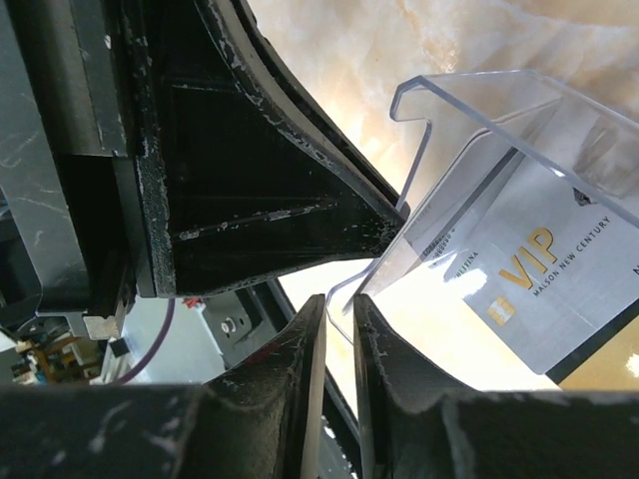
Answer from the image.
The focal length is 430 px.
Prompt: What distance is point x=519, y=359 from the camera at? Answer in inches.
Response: 6.4

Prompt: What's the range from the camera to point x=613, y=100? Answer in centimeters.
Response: 12.2

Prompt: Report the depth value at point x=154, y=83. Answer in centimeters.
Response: 8.4

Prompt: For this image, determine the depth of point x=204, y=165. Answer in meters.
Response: 0.111

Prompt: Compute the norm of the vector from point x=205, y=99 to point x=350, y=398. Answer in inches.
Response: 9.3

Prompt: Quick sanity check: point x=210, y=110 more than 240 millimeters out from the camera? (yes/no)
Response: No.

